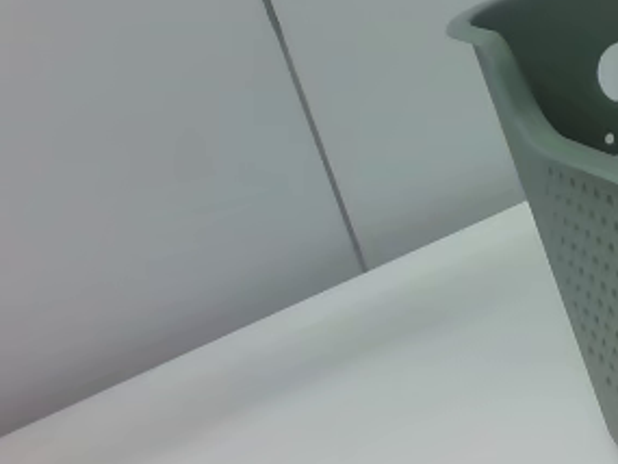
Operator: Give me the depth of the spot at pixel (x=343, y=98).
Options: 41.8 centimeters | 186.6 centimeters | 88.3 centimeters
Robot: 88.3 centimeters
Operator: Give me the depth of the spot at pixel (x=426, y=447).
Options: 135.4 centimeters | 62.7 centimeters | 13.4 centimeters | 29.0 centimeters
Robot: 62.7 centimeters
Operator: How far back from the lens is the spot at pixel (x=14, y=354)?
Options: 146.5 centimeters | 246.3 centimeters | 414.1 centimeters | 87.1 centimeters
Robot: 87.1 centimeters
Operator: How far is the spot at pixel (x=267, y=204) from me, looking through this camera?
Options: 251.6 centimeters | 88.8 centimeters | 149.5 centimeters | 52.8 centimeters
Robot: 88.8 centimeters
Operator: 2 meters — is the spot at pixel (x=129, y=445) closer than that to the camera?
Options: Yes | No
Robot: Yes
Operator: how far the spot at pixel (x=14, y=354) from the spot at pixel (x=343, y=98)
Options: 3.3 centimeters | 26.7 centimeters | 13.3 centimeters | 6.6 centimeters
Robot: 26.7 centimeters
